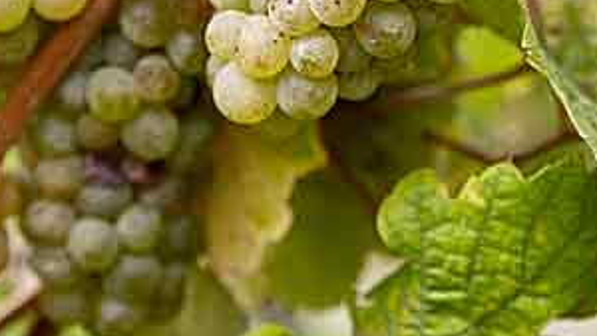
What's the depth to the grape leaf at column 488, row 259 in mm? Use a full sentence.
The grape leaf at column 488, row 259 is at a depth of 537 millimetres.
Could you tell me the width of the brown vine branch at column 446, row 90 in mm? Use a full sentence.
The span of the brown vine branch at column 446, row 90 from edge to edge is 3 millimetres.
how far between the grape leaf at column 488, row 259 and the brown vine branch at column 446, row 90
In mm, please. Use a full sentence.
Measured point to point, the grape leaf at column 488, row 259 and the brown vine branch at column 446, row 90 are 106 millimetres apart.
